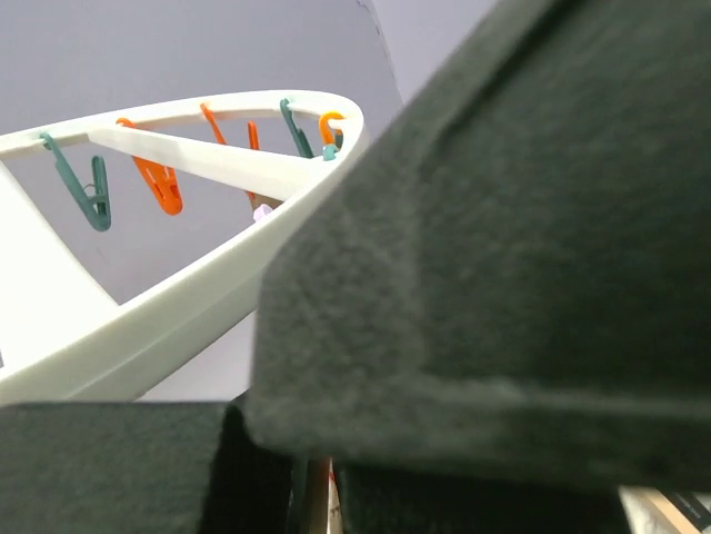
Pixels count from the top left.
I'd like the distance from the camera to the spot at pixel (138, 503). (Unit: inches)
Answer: about 1 inch
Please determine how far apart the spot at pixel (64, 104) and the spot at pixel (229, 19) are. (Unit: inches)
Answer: about 9 inches
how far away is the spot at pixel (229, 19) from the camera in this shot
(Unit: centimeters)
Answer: about 52 centimeters
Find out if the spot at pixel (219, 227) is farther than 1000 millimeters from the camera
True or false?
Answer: false
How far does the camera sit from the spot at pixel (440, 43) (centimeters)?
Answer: about 65 centimeters
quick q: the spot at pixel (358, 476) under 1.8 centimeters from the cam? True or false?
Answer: false
